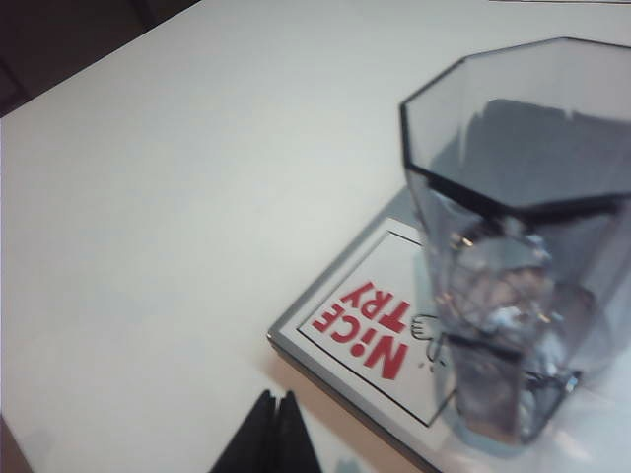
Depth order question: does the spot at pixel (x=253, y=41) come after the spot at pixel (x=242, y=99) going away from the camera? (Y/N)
Y
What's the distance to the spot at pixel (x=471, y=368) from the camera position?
11.0 cm
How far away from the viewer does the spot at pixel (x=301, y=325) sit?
22.1 cm
